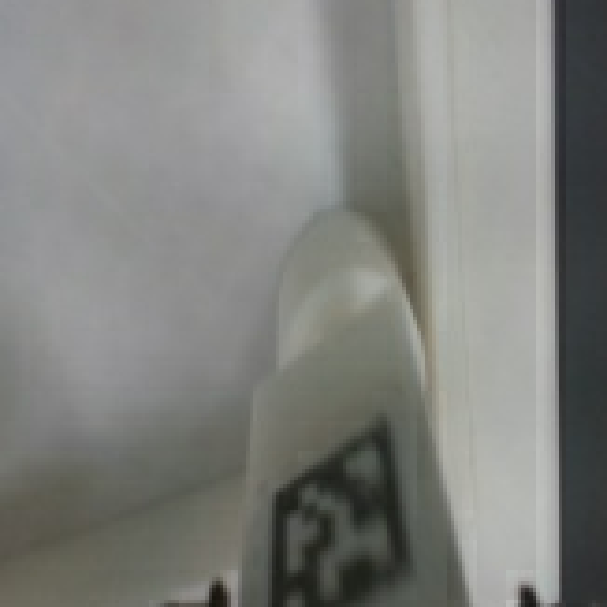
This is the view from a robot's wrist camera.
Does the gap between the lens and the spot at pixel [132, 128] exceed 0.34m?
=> Nope.
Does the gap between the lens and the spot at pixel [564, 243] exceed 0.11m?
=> Yep.
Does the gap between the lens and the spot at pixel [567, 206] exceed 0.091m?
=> Yep.
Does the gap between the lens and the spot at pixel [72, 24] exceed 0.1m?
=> Yep.
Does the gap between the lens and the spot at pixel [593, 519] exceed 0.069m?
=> Yep.
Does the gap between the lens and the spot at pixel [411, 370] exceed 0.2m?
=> Nope.
